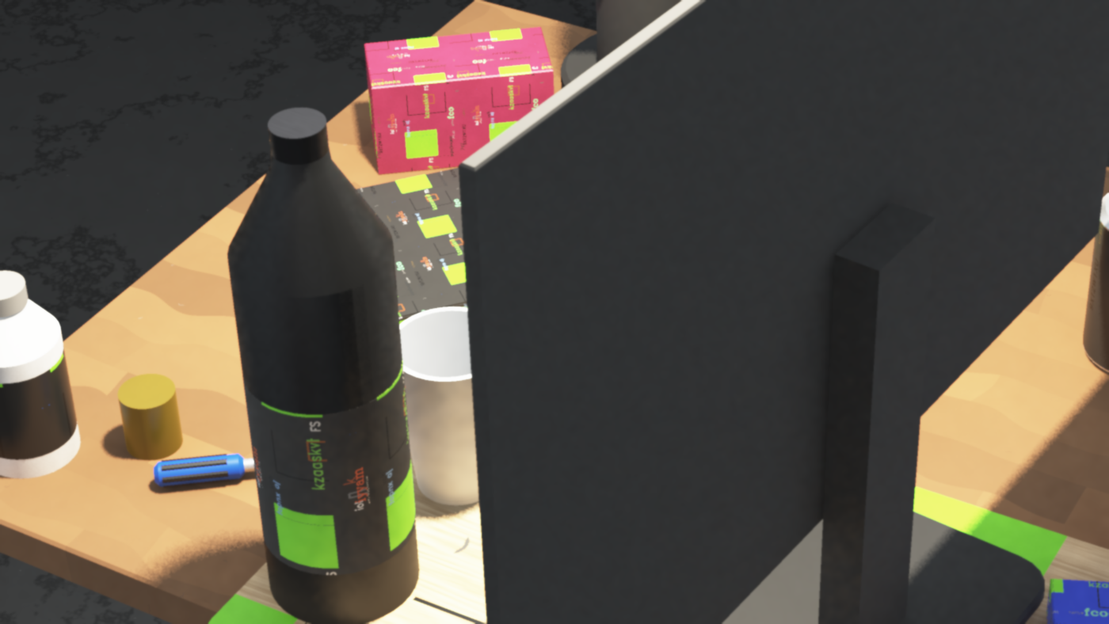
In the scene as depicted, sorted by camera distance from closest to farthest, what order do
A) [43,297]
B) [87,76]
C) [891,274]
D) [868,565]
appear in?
[891,274], [868,565], [43,297], [87,76]

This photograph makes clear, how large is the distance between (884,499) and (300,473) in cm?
31.5

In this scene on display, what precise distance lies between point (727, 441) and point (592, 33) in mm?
817

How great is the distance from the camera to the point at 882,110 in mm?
1219

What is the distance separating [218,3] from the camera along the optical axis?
3.849 m

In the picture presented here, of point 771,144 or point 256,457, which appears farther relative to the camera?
point 256,457

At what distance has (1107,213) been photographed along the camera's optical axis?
155.1 centimetres

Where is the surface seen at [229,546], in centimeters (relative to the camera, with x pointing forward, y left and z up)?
(148.9, 19.3, -14.0)

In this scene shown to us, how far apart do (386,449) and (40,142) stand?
2280 millimetres

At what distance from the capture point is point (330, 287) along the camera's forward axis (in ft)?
4.243

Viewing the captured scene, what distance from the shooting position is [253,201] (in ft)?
4.287

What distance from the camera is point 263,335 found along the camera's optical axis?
1.316 m

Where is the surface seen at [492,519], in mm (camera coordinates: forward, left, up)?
(1042, 26, -87)

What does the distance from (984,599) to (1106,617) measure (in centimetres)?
7.2

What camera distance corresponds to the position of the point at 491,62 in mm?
1791

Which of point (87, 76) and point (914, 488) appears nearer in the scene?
point (914, 488)

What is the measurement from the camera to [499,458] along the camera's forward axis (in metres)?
1.027
